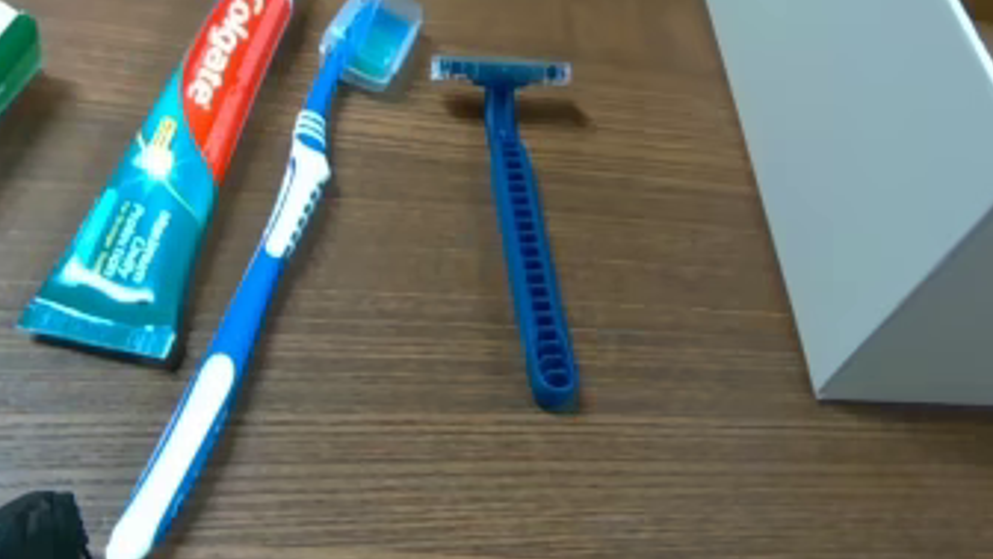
Pushing it away from the image centre, which direction does the toothpaste tube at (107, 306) go: left or right?
Answer:
Left.
Is nudging the toothpaste tube to the right in the camera frame the way to close the gap between it and the gripper?
Answer:
Yes.
